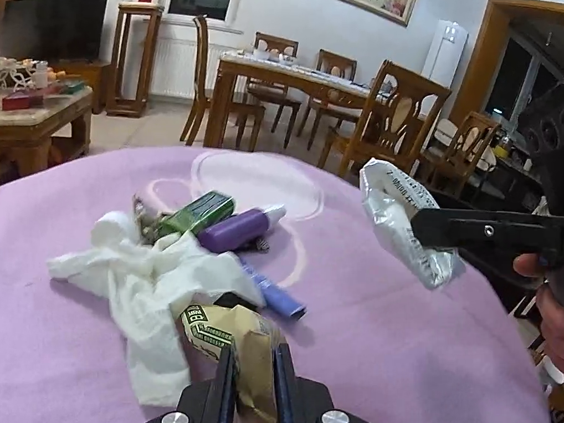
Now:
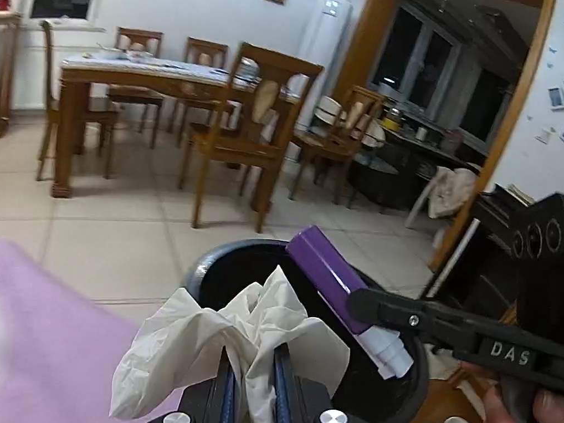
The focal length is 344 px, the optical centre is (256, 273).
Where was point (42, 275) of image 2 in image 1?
[326, 173]
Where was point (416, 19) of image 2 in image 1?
[526, 51]
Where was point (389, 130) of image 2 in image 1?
[499, 157]
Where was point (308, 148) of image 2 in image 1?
[428, 165]
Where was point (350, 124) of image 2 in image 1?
[466, 147]
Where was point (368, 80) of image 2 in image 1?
[482, 107]
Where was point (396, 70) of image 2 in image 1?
[507, 100]
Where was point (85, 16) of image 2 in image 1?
[223, 17]
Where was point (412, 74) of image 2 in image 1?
[521, 104]
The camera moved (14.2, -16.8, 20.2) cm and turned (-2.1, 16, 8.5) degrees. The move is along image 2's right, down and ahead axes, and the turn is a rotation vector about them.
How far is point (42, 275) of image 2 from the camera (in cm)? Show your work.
Same point in image 1: (326, 173)
Lens distortion: too large to triangulate
Depth by eye ≈ 27.4 cm
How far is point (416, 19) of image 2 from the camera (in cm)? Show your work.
Same point in image 1: (526, 51)
Lens distortion: too large to triangulate
Depth by eye ≈ 314.5 cm
